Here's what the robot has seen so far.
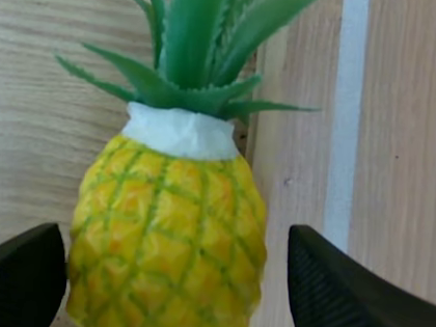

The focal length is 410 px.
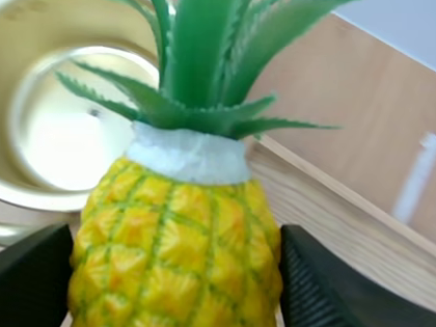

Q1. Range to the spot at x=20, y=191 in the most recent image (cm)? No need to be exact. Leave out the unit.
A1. 22

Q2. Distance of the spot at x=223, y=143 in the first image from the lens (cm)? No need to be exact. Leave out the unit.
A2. 11

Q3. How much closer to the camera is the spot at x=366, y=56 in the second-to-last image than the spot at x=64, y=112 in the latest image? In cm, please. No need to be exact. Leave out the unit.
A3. 7

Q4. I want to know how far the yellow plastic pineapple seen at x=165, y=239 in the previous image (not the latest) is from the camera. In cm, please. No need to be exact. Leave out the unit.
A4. 10

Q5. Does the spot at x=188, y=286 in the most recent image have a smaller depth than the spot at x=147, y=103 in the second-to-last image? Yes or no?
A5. yes

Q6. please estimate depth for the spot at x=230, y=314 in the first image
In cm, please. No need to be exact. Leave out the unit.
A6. 11

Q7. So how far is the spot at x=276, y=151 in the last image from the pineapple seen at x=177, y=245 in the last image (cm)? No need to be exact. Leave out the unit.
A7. 24

